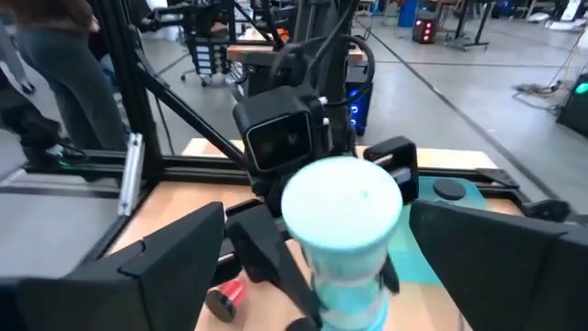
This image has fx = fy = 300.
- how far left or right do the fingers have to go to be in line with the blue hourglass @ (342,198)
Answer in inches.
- right by 0.3 inches
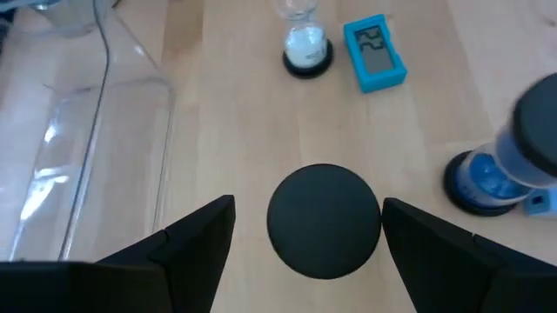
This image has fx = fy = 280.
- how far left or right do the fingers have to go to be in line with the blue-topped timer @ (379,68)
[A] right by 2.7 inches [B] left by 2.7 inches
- A
